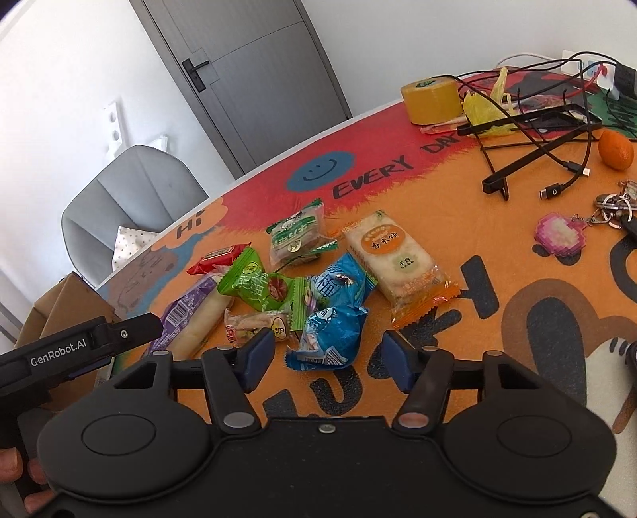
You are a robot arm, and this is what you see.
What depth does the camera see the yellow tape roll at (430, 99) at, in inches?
12.3 in.
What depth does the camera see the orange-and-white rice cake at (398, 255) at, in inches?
7.1 in.
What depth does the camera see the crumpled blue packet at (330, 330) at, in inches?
5.7 in.
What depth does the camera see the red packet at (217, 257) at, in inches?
10.8 in.
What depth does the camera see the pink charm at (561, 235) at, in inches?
6.2 in.
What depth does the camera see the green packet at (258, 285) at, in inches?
8.2 in.
